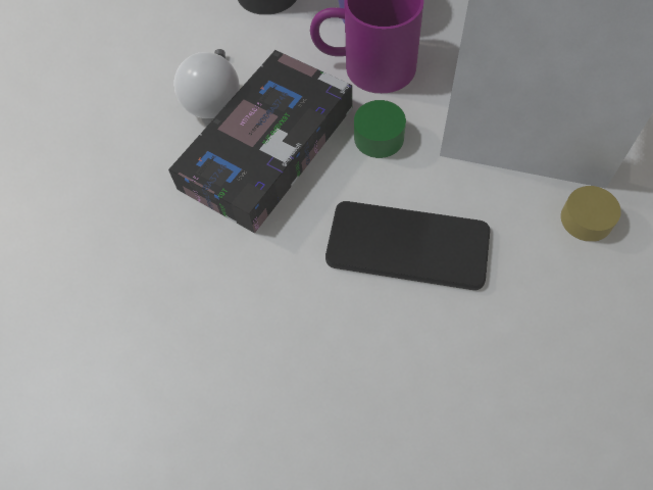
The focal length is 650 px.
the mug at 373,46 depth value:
64.0 centimeters
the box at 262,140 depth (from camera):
63.0 centimeters
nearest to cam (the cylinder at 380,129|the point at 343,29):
The cylinder at 380,129
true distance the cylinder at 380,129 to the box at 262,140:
11.6 centimeters
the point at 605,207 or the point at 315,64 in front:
The point at 605,207
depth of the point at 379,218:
61.6 centimeters
